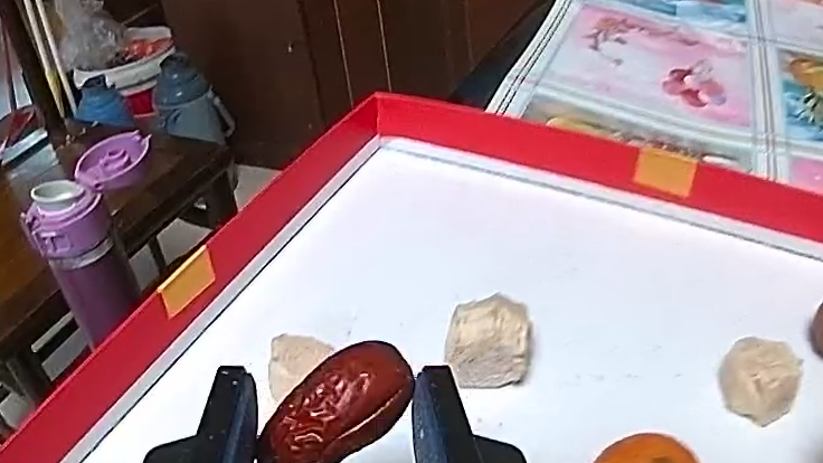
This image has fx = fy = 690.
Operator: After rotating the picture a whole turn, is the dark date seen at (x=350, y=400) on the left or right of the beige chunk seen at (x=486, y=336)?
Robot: left
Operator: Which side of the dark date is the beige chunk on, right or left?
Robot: right
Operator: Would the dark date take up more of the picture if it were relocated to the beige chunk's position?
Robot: no
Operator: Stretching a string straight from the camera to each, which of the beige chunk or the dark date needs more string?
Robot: the beige chunk
